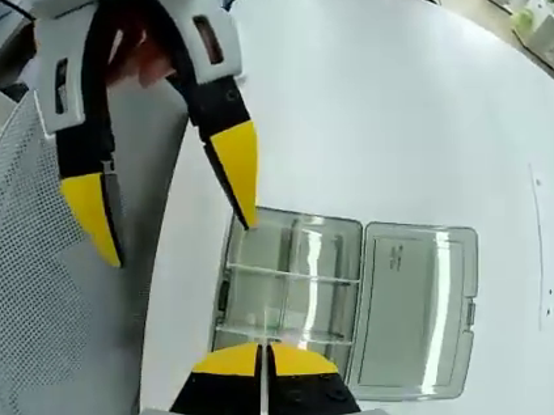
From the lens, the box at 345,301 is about 0.239 metres away.
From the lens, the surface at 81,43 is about 0.076 metres away.
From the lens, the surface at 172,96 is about 0.298 metres away.
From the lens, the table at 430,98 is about 0.362 metres away.
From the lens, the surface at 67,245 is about 0.200 metres away.
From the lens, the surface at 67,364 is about 0.173 metres away.
